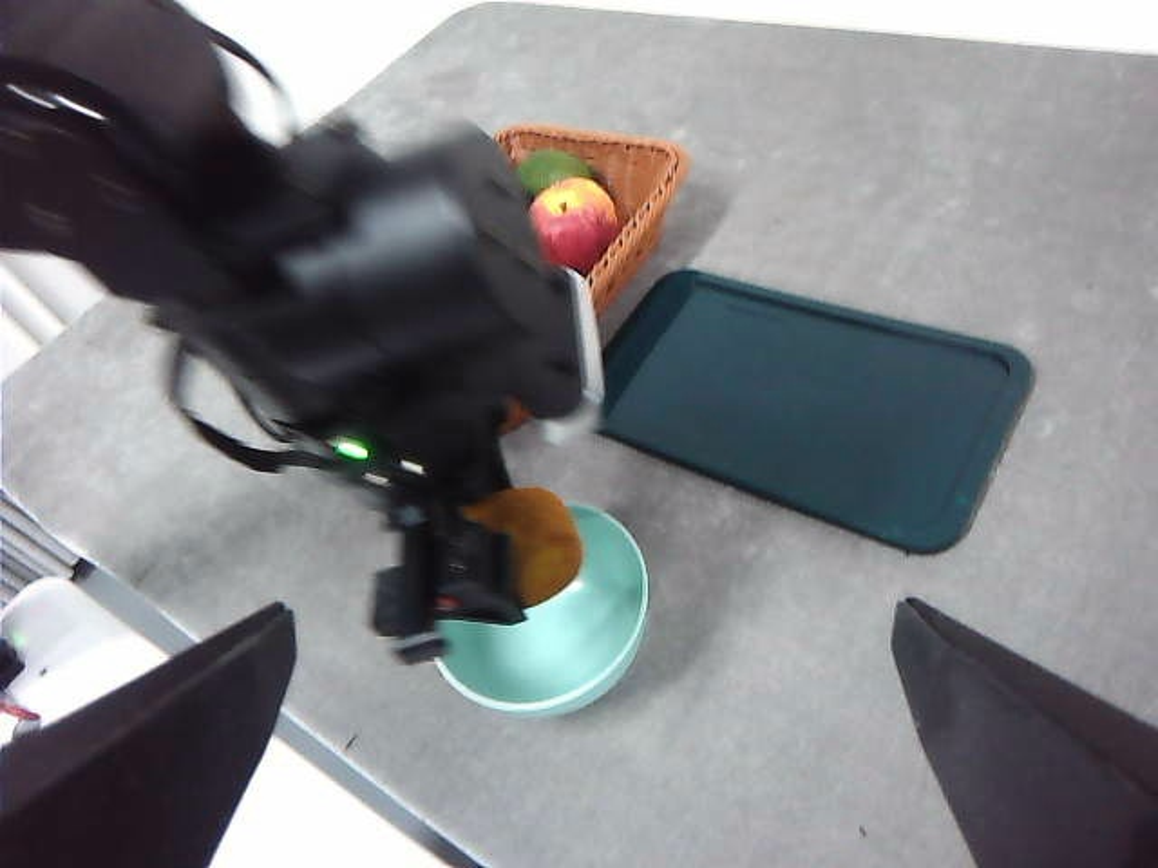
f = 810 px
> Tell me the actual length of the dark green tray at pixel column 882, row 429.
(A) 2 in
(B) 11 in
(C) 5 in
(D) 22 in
(B) 11 in
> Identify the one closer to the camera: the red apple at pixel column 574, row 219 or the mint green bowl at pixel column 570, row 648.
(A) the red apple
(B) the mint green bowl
(B) the mint green bowl
